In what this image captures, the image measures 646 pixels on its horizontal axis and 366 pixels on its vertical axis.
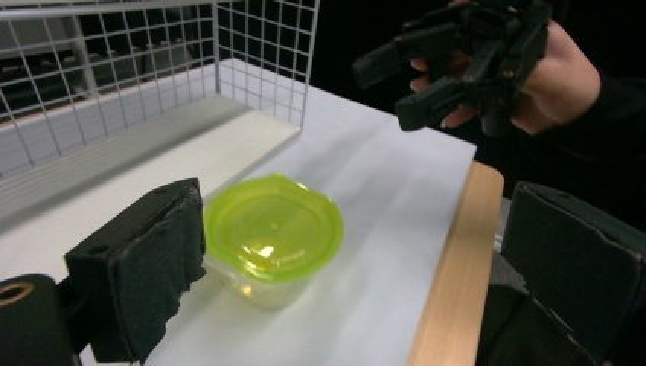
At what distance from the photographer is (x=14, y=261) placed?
9.49 inches

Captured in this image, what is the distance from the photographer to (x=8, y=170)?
319 mm

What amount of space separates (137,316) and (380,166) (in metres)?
0.401

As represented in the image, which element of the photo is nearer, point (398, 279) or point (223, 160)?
point (398, 279)

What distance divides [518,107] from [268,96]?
14.89 inches

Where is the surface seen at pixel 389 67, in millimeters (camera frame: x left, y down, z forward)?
(-55, -95, 273)

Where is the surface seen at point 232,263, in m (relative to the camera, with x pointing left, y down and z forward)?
(0.060, 0.052, 0.217)

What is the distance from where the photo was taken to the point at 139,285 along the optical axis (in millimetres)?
66

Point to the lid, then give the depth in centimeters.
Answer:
[273,226], 25.6 centimeters

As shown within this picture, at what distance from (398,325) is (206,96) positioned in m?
0.404

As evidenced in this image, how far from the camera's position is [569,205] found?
0.255ft

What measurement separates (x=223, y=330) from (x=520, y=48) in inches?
10.77

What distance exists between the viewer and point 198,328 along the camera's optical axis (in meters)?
0.239

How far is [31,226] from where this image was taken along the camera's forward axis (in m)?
0.266

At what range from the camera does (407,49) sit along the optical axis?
26.9cm

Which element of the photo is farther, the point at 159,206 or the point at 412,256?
the point at 412,256

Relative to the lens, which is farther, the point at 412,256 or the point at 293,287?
the point at 412,256

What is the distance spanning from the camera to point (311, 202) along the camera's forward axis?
27.8cm
